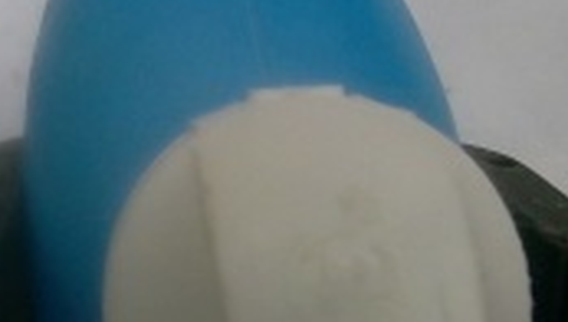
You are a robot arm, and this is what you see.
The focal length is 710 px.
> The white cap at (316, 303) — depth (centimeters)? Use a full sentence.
In camera coordinates, the white cap at (316, 303) has a depth of 6 cm.
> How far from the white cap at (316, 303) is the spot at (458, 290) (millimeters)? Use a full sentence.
The real-world distance between the spot at (458, 290) and the white cap at (316, 303) is approximately 12 mm.
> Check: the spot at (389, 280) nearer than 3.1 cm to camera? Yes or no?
No
